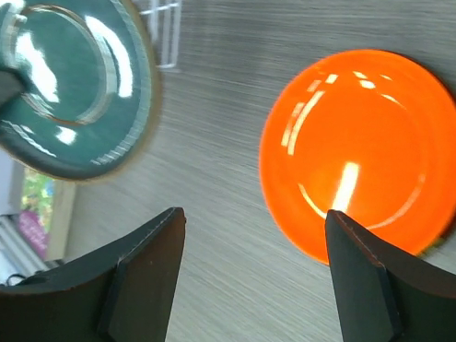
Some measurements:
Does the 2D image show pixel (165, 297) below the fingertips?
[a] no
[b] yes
b
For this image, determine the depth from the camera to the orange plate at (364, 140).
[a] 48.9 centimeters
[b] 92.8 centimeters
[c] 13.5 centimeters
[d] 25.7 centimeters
d
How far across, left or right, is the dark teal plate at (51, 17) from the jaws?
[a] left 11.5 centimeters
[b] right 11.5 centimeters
a
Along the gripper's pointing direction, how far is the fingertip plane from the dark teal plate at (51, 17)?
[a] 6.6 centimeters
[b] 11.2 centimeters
b
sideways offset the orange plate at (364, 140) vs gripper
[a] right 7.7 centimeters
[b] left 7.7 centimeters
a
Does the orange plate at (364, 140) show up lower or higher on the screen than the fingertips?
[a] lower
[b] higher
b
